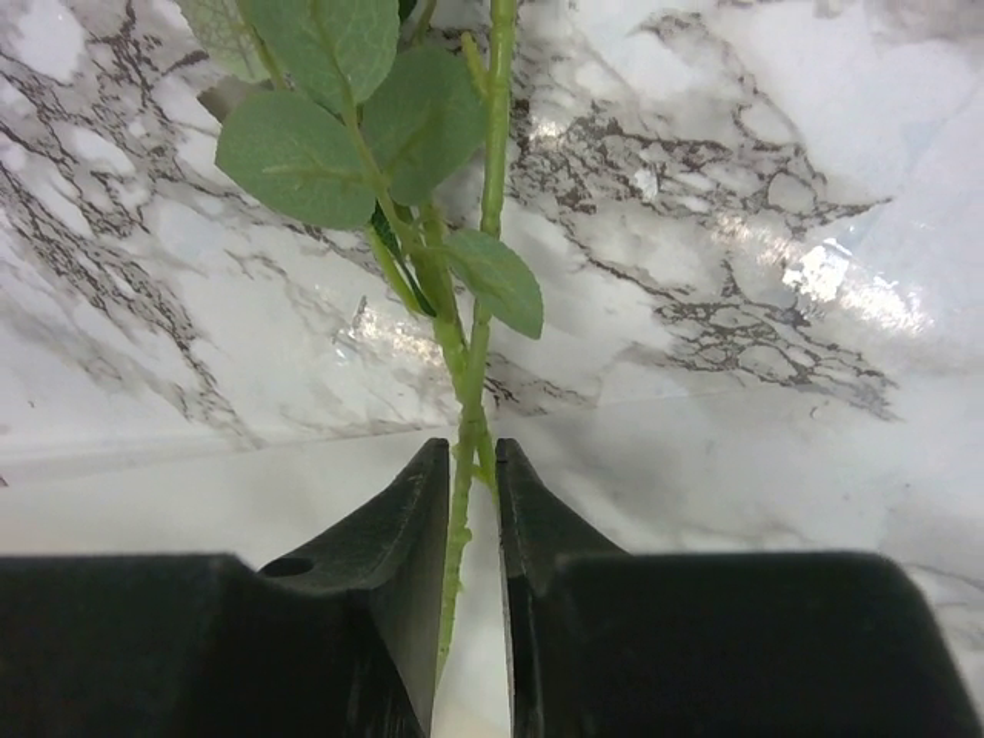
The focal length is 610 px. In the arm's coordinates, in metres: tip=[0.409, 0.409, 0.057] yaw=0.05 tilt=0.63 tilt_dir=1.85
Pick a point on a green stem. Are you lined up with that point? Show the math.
Green stem: at (471, 386)
Where the gripper would land, going straight down: (494, 410)
Gap right in the picture ~ -0.004 m
Gap up in the picture ~ 0.010 m
Picture right, in the arm's axes = (cos(yaw), sin(yaw)) = (cos(0.05), sin(0.05)) = (0.999, 0.050)
Picture up, in the arm's axes = (-sin(yaw), cos(yaw)) = (-0.050, 0.999)
Move = gap right * picture right + gap up * picture up = -0.004 * (0.999, 0.050) + 0.010 * (-0.050, 0.999) = (-0.004, 0.010) m
Target = tip + move = (0.409, 0.409) + (-0.004, 0.010) = (0.405, 0.419) m
Distance to move = sqrt((-0.004)**2 + 0.010**2) = 0.011 m
Lined up (within 0.02 m)? 0.011 < 0.02, so yes
